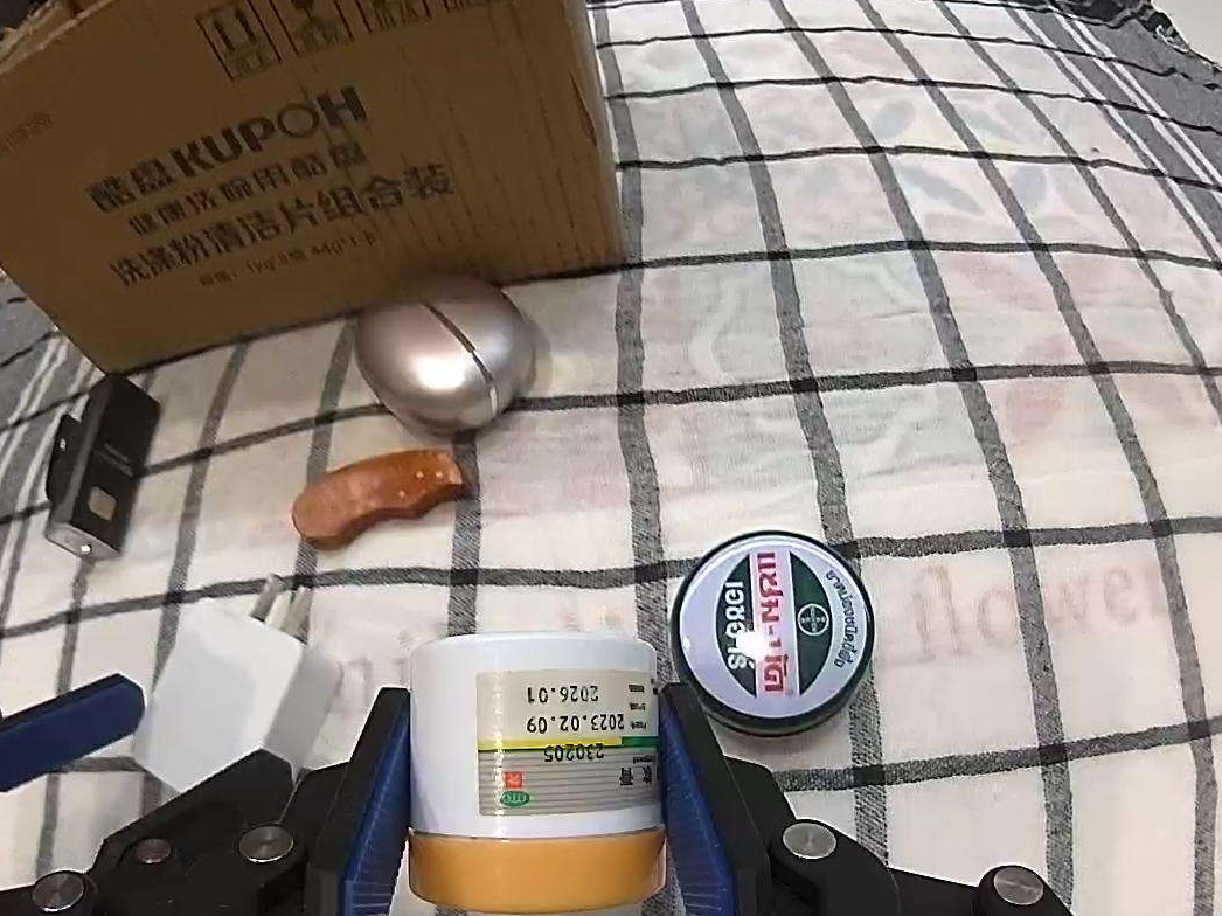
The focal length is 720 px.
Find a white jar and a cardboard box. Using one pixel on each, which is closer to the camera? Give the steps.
White jar: pixel (536, 799), depth ~ 9.0 cm
Cardboard box: pixel (330, 88), depth ~ 16.5 cm
Depths: 9.0 < 16.5
Closer to the camera: white jar
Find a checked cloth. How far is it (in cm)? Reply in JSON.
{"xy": [978, 293], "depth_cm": 20.1}
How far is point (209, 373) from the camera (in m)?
0.266
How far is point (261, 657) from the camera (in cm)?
17.8
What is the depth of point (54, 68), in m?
0.141
